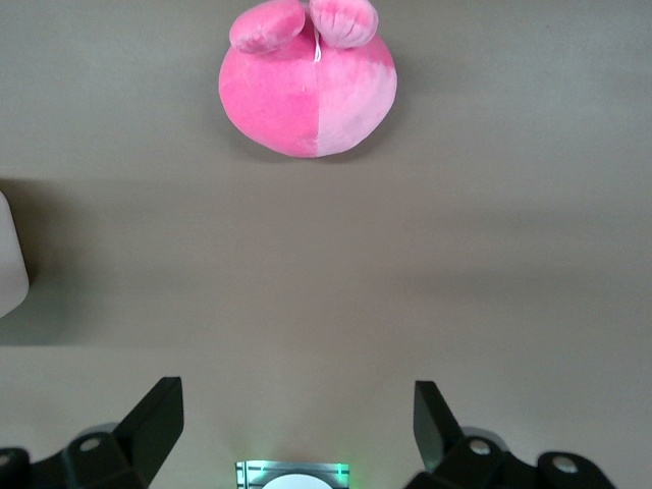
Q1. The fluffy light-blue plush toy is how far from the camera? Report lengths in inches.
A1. Can't see any fluffy light-blue plush toy.

Q2. At which pixel can you see the toy, and how far away, in inches?
A2. column 306, row 88, 14.8 inches

Q3. How far back from the lens is the point at column 408, row 336? Report lengths in inches.
A3. 23.4

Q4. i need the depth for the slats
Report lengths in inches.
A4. No slats visible.

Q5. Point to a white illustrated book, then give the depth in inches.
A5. No white illustrated book in view.

